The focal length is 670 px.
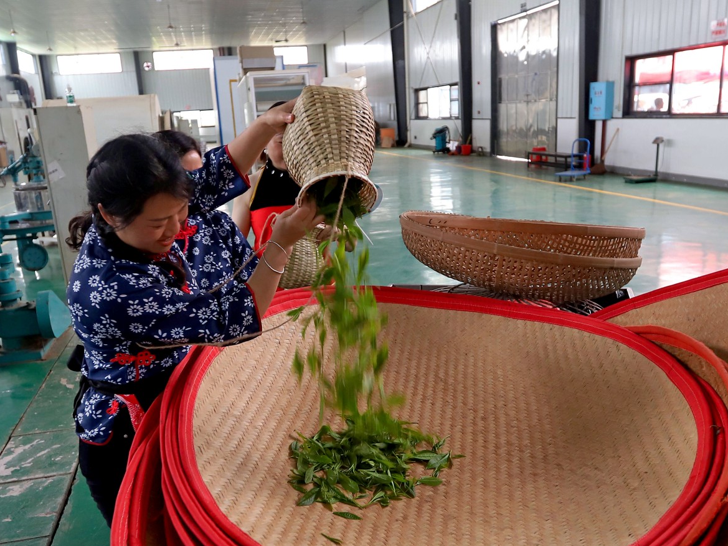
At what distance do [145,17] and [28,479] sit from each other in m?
20.8

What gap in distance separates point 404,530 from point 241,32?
2580 centimetres

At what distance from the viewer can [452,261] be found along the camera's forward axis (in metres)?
1.92

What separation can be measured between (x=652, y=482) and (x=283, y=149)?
3.48ft

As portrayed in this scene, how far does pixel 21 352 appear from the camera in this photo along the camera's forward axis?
12.8 ft

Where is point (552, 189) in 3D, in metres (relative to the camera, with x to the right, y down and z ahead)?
(2.63, -1.14, 9.47)

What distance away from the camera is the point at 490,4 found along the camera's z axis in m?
14.6

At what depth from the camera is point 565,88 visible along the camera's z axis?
12.0 metres

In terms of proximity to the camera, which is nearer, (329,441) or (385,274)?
(329,441)

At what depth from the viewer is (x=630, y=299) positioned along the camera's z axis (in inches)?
69.5

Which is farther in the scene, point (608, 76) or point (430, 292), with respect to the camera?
point (608, 76)

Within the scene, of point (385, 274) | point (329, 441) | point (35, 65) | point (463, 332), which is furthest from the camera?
point (35, 65)

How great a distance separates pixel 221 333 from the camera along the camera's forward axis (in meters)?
1.22

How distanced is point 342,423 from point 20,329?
300 cm

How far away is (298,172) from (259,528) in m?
0.73

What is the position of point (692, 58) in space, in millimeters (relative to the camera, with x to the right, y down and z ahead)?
(4407, -2850, 9289)

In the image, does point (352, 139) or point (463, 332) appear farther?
point (463, 332)

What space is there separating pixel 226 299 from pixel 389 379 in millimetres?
672

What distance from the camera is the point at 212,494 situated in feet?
3.71

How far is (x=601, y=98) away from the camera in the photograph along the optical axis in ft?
35.5

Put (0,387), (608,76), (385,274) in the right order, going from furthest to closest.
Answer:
(608,76) > (385,274) > (0,387)

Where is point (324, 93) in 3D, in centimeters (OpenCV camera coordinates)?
(-8, -37, 141)

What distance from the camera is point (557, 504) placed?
4.28 feet
